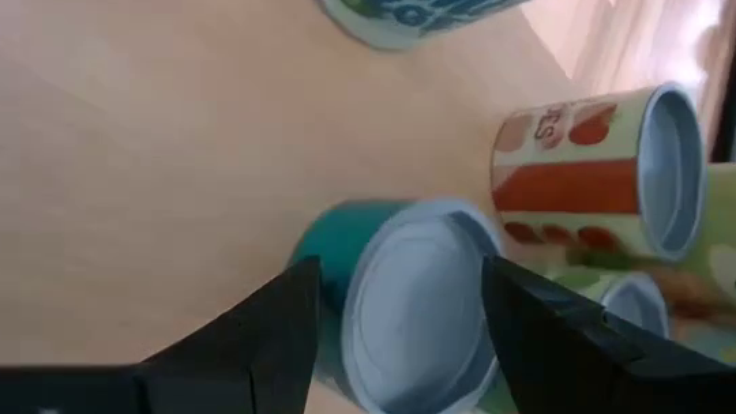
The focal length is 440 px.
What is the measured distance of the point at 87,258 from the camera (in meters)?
0.097

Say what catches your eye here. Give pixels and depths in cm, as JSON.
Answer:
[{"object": "teal can", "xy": [409, 323], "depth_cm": 12.4}]

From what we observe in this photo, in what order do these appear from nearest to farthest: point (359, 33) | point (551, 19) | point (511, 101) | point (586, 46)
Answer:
1. point (359, 33)
2. point (511, 101)
3. point (551, 19)
4. point (586, 46)

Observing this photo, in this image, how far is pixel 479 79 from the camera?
7.02 inches

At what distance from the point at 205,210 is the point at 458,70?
4.35 inches

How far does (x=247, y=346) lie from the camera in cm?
6.3

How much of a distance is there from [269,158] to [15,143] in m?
0.056

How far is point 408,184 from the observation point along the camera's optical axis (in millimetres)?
156

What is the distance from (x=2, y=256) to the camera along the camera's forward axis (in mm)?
88

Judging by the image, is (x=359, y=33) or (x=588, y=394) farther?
(x=359, y=33)

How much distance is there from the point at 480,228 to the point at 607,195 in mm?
51

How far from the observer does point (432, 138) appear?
0.534 feet

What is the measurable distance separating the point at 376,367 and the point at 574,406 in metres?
0.057

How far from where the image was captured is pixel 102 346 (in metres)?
0.099

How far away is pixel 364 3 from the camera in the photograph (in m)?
0.124

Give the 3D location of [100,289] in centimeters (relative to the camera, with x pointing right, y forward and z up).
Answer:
(-6.0, 9.9, -1.8)

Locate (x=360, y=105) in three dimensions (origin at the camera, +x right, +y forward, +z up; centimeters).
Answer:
(-0.2, 14.2, 3.3)

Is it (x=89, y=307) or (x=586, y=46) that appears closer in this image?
(x=89, y=307)
